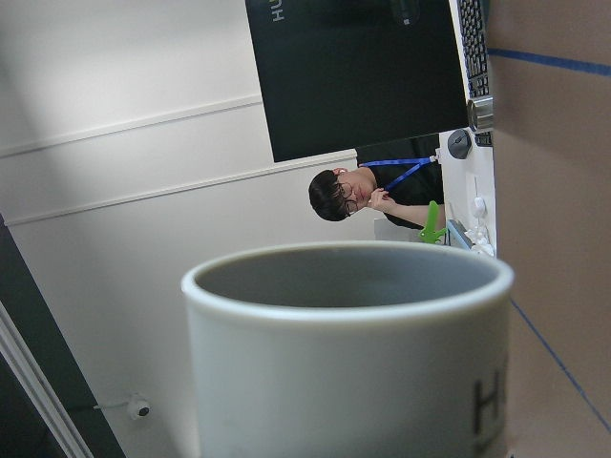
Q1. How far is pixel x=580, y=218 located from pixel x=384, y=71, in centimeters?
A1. 36.6 cm

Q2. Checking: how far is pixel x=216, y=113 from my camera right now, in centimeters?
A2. 255.6 cm

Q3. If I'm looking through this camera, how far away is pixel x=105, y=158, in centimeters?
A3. 263.2 cm

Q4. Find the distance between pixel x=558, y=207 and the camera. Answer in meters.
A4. 0.538 m

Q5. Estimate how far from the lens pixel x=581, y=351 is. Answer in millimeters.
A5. 548 mm

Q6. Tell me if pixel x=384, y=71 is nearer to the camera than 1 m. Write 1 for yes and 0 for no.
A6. 1

